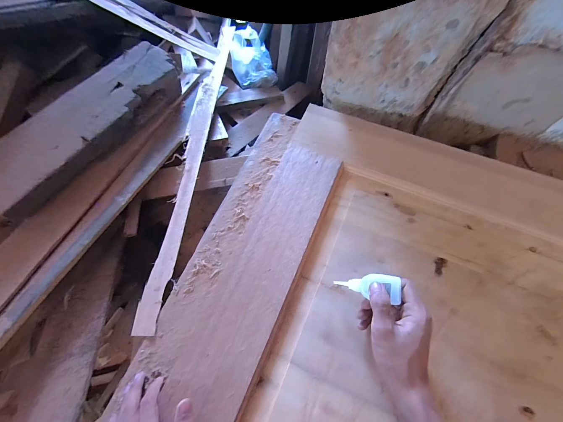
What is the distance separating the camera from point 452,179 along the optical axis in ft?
1.416

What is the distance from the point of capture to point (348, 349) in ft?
1.127

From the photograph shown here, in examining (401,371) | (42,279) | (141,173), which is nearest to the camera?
(401,371)

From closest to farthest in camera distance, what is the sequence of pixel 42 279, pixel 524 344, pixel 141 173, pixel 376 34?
pixel 524 344
pixel 376 34
pixel 42 279
pixel 141 173

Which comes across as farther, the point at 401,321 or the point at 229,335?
the point at 229,335

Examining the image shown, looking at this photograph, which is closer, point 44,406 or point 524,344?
point 524,344

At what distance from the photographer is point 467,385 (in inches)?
12.35

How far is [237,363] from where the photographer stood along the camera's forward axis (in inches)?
13.22

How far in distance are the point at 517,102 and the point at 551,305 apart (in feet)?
1.177

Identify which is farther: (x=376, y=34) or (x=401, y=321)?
(x=376, y=34)

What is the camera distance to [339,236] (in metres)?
0.406

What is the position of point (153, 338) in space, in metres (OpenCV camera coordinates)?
(-0.192, 0.191, 0.380)

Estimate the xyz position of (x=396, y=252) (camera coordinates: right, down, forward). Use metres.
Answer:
(0.179, 0.064, 0.393)

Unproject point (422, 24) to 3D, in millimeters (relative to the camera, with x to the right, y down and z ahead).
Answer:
(200, -264, 359)

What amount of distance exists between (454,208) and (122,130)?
67.2 centimetres

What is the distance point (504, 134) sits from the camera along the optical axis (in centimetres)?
52.4

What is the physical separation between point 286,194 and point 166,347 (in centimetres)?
29.7

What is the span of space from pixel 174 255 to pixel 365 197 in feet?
1.129

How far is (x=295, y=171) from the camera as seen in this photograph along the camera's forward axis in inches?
17.38

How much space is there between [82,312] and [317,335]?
0.433 metres

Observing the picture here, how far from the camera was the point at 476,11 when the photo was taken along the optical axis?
0.335 metres

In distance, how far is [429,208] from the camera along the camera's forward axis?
1.378 feet

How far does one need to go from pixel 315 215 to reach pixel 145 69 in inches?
20.86
